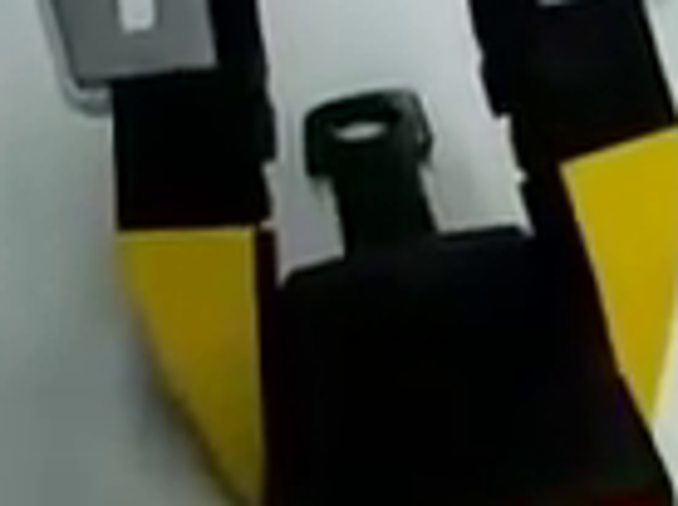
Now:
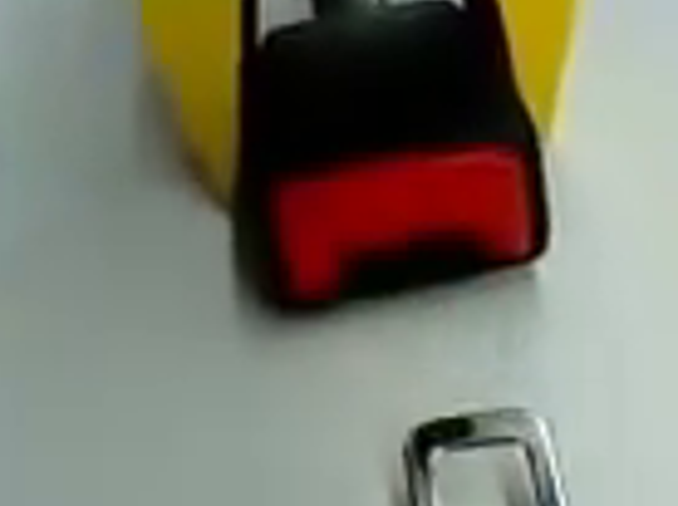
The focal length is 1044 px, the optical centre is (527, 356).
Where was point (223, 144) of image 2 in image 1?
[244, 449]
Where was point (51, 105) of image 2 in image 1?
[34, 330]
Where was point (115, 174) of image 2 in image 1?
[114, 438]
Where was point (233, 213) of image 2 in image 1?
out of view
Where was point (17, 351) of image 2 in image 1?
out of view
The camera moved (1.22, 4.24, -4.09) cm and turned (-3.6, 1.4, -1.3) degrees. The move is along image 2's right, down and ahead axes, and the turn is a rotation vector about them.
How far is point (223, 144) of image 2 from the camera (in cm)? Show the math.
Match in image 1: (244, 449)
Lens distortion: too large to triangulate
Depth by eye ≈ 19.3 cm
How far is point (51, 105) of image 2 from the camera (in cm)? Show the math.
Match in image 1: (34, 330)
Lens distortion: too large to triangulate
Depth by eye ≈ 23.5 cm
